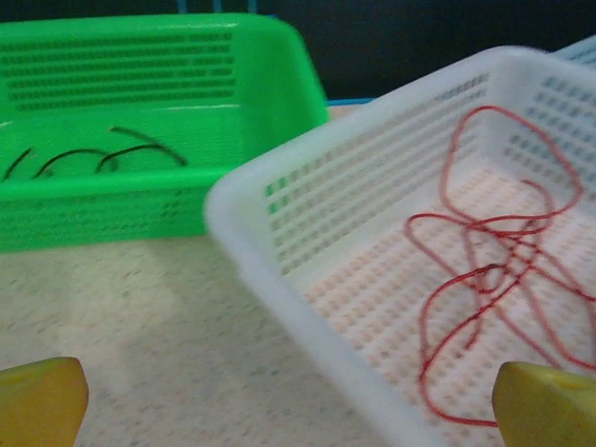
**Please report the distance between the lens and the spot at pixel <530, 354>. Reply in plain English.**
The camera sees the spot at pixel <530, 354> at a depth of 278 mm.

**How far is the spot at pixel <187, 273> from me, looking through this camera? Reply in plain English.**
The camera is separated from the spot at pixel <187, 273> by 323 mm.

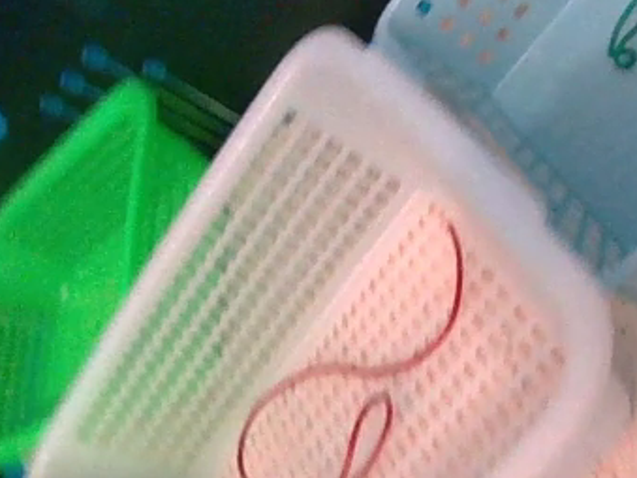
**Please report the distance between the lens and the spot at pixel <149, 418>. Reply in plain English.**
The camera sees the spot at pixel <149, 418> at a depth of 475 mm.

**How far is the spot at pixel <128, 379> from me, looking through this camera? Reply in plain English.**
The camera is separated from the spot at pixel <128, 379> by 458 mm.

